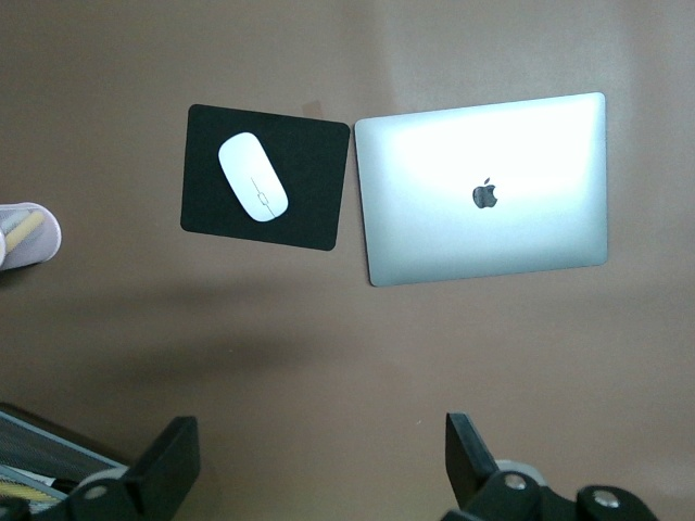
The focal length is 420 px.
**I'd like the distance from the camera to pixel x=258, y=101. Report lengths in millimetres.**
521 mm

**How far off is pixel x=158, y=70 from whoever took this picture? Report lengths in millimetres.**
519 mm

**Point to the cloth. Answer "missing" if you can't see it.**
missing

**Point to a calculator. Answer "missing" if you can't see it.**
missing

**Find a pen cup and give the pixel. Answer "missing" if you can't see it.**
x=23, y=238

